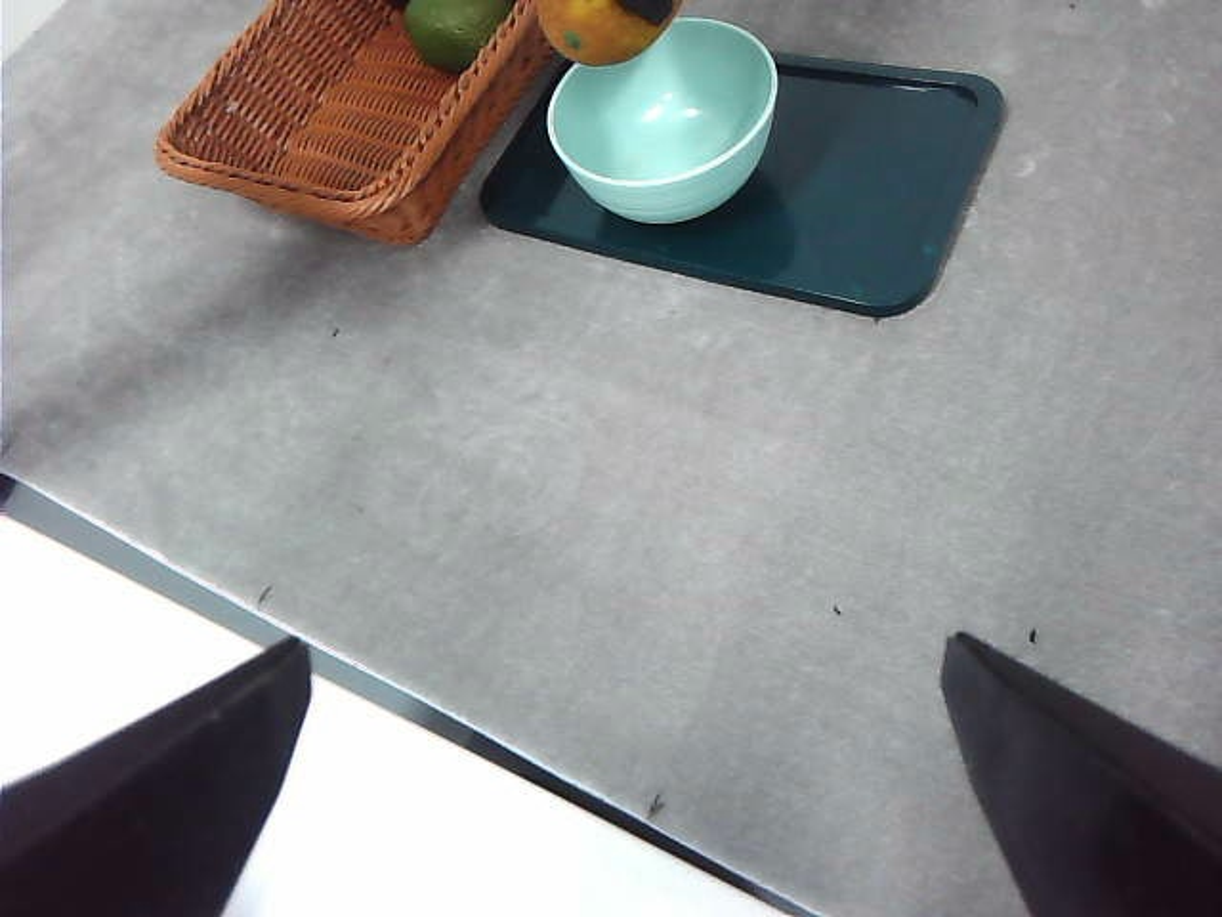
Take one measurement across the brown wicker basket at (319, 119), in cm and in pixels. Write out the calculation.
Actual size ≈ 20.1 cm
Edges: (170, 121), (501, 121)
Size in the image = 501 - 170 = 331 px
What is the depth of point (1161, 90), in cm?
44.8
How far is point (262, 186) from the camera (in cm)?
47.9
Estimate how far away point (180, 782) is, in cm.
9.3
